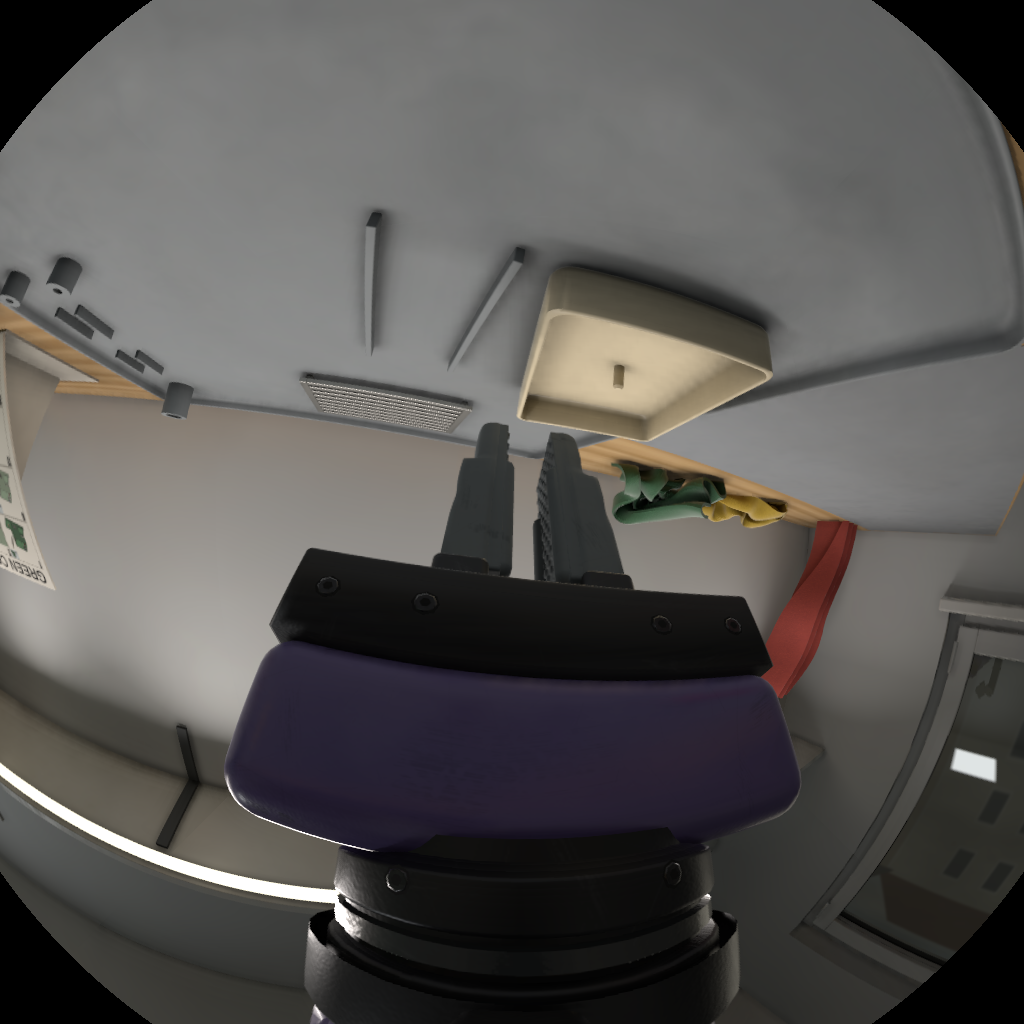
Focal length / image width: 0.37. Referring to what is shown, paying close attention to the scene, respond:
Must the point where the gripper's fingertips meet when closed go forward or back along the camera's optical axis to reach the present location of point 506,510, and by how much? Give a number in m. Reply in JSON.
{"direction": "back", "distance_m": 0.051}

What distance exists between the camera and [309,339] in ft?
0.664

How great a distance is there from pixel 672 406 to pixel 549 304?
0.139 meters

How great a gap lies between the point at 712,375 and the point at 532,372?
9.9 centimetres

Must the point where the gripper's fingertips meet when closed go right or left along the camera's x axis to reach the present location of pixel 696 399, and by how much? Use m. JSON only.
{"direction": "right", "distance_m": 0.102}

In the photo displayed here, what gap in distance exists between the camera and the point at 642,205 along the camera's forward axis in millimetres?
83

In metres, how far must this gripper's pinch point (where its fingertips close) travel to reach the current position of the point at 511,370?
0.109

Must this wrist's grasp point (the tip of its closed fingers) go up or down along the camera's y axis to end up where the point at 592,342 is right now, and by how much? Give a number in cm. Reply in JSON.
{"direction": "up", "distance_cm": 6.4}

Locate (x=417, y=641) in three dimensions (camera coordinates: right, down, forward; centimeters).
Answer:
(-1.5, 2.0, 5.5)

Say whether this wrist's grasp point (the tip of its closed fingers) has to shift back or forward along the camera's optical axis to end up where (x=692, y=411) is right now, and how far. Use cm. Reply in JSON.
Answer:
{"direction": "forward", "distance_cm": 4.7}

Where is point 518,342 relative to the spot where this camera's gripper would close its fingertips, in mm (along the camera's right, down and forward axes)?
(-1, -72, 43)

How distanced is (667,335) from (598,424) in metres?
0.147

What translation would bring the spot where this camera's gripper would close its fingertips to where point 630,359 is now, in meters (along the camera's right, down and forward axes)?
(0.059, -0.060, 0.033)

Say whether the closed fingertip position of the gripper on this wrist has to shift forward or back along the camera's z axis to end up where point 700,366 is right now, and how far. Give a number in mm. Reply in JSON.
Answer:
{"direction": "forward", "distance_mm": 21}

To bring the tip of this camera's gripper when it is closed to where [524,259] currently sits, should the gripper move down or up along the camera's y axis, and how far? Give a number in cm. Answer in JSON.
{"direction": "up", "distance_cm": 7.5}

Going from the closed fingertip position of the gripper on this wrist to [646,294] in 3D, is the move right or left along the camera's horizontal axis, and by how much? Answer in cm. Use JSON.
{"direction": "right", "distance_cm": 4.6}

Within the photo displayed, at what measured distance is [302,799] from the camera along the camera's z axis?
0.106ft

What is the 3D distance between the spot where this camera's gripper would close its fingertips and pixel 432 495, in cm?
38.1

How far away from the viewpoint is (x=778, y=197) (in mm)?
61

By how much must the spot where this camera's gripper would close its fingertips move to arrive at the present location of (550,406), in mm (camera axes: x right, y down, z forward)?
(23, -55, 115)
